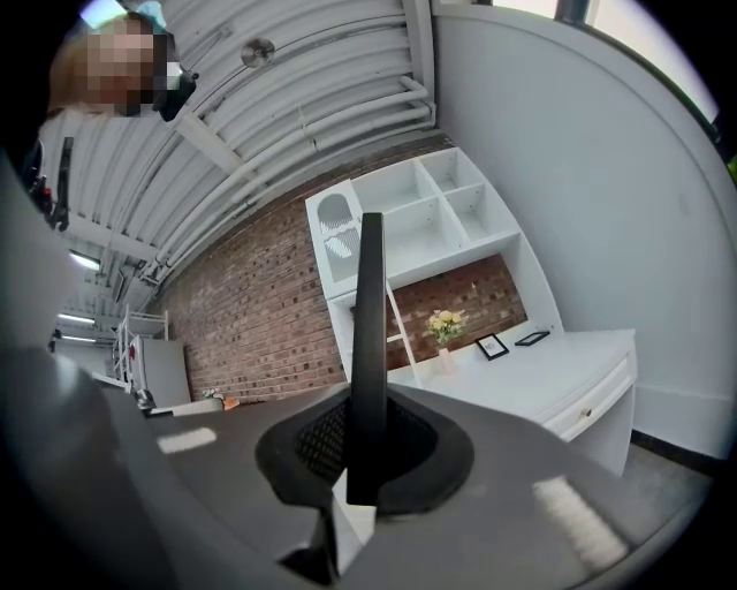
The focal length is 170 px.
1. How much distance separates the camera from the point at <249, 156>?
approximately 121.0 centimeters
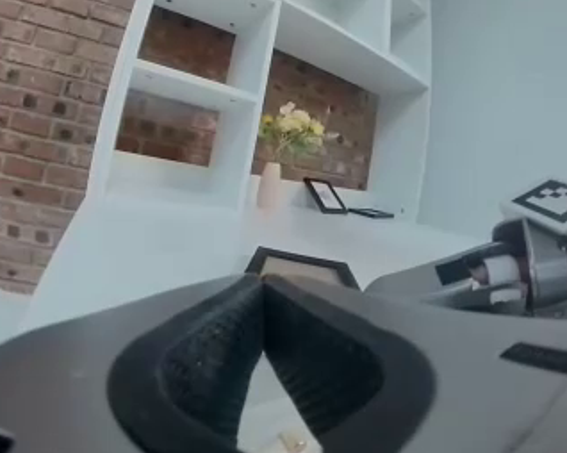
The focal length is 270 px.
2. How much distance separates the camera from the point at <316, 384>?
approximately 8.7 centimeters
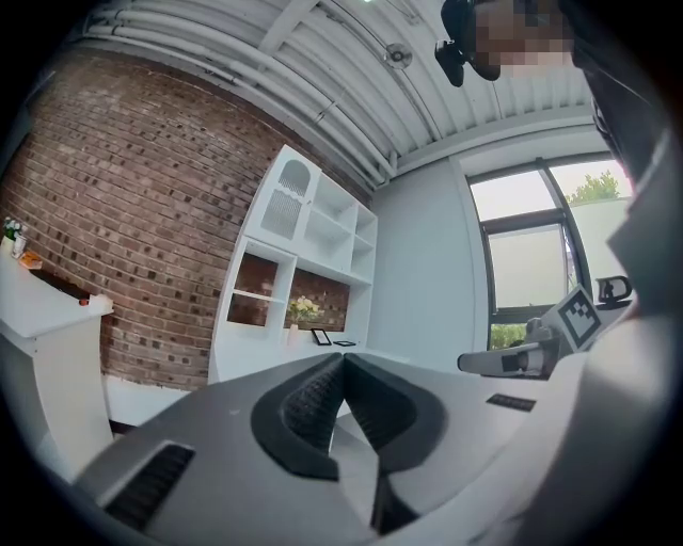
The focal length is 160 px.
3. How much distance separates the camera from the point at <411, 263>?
approximately 137.6 centimeters
